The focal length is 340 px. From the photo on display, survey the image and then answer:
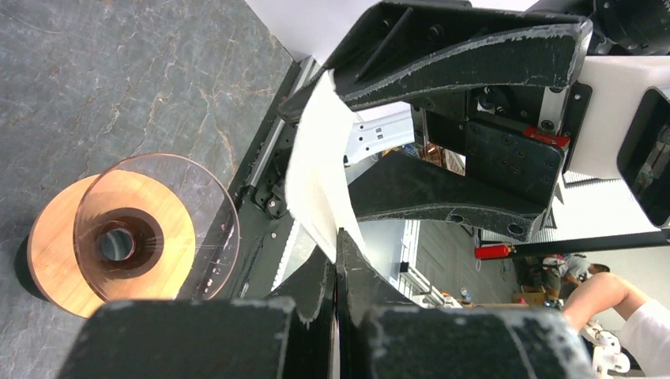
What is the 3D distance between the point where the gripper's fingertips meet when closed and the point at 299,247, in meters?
0.500

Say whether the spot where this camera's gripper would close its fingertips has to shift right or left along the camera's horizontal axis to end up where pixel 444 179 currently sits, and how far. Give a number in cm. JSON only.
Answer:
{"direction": "right", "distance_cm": 6.4}

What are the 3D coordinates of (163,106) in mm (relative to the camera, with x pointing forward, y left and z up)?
(480, 251, 118)

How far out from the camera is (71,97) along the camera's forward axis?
392mm

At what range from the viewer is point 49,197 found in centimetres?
35.7

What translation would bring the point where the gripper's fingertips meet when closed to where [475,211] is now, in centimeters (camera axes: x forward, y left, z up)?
(3.9, -7.6, 0.7)

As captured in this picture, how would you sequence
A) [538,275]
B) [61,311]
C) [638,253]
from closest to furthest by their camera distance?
[61,311] → [638,253] → [538,275]

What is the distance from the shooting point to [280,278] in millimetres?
585

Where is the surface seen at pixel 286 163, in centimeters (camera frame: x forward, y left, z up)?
(62.8, 9.9, 4.8)

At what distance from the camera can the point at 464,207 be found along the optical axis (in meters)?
0.189

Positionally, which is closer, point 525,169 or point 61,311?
point 525,169

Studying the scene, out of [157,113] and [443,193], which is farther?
[157,113]

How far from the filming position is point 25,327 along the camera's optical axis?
325 millimetres

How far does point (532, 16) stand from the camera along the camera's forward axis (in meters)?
0.124

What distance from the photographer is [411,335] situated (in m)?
0.032

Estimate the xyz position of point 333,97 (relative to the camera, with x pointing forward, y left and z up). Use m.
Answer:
(0.147, 0.003, 0.040)

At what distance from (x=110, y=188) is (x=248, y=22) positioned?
0.495 m

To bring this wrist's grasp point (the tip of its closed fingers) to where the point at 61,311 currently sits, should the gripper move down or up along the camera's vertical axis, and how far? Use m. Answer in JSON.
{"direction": "down", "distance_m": 0.106}

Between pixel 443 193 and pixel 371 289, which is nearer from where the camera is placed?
pixel 371 289

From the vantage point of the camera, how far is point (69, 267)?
245 millimetres

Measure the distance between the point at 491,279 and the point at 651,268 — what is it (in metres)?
1.636

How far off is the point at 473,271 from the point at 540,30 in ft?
14.098

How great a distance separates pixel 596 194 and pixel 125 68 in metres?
4.462

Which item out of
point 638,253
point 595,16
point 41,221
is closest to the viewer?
point 595,16

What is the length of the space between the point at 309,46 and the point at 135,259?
627mm

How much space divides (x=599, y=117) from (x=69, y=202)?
0.336 m

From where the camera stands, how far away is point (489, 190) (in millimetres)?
192
